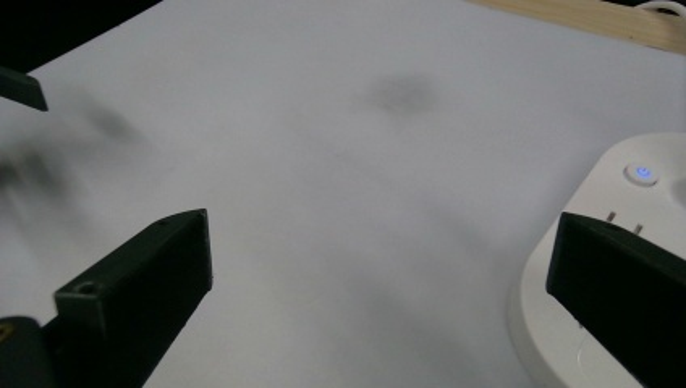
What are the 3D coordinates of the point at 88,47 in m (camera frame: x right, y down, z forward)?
(-0.340, -0.196, 0.467)

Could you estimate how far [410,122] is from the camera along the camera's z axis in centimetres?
29.1

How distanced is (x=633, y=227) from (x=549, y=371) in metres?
0.089

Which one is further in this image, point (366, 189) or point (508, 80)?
point (508, 80)

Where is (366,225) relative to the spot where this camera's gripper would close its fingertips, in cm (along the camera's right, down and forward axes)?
(0.8, 1.5, 13.0)

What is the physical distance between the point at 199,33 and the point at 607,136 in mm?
443

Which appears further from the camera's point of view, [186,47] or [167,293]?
[186,47]

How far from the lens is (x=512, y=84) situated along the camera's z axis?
295 mm

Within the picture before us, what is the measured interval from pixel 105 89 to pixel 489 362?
1.506 feet

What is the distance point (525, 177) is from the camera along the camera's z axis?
0.243 m

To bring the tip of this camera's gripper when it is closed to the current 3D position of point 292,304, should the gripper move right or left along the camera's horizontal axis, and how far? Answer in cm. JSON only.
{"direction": "left", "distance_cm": 4.0}

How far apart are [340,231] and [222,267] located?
85 mm

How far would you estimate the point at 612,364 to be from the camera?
149 millimetres

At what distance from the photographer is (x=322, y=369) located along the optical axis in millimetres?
195

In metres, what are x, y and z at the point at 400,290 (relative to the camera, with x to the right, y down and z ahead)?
(0.035, 0.058, 0.213)

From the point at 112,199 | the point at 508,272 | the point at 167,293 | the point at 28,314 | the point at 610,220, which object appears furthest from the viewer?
the point at 112,199

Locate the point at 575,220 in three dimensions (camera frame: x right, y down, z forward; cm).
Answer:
(5.4, 0.6, 8.1)

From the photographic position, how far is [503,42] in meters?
0.329

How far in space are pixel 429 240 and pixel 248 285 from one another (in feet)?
0.402

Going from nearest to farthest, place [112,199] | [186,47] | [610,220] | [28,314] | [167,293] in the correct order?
[167,293] → [610,220] → [28,314] → [112,199] → [186,47]

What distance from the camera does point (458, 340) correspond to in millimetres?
192

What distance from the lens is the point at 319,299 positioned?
0.715ft

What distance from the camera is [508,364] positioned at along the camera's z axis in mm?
181

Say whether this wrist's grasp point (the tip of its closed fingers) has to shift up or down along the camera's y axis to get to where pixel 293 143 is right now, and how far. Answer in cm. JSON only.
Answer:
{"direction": "up", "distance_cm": 5.0}

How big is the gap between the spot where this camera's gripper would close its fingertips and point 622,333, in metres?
0.067

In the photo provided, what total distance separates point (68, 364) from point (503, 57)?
0.357m
